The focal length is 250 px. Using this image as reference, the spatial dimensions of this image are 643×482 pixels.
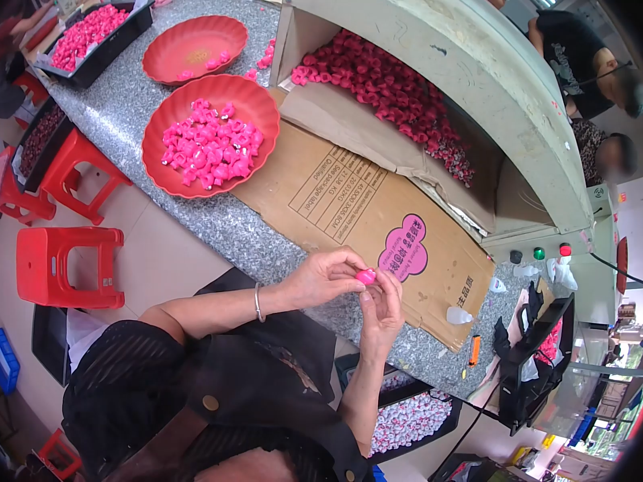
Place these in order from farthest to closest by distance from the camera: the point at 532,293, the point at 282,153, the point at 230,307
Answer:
1. the point at 532,293
2. the point at 282,153
3. the point at 230,307

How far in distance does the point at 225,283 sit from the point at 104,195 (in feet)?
3.189

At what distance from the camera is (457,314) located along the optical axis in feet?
1.380

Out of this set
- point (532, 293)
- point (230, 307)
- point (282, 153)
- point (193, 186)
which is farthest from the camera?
point (532, 293)

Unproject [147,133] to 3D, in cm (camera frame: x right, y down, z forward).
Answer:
(-30.8, -19.2, 33.1)

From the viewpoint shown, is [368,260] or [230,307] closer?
[230,307]

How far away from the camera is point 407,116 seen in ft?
1.493

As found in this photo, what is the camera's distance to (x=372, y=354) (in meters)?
0.318

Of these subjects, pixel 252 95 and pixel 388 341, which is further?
pixel 252 95

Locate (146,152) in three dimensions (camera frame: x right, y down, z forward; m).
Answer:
(-0.301, -0.153, 0.328)

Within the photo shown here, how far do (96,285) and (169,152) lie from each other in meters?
0.897

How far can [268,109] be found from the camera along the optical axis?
1.272 feet

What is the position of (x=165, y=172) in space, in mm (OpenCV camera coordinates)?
(-268, -118, 354)

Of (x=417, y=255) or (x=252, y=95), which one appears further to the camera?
(x=417, y=255)

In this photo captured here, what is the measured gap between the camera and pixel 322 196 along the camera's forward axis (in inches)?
16.73

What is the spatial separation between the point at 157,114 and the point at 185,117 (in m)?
0.060

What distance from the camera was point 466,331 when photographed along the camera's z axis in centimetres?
46.8

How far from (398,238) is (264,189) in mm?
260

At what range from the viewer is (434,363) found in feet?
1.495

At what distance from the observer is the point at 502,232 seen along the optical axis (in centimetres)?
42.4

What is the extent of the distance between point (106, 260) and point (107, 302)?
0.207 metres

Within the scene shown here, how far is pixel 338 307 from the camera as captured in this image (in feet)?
1.381

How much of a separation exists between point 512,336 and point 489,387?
0.163m
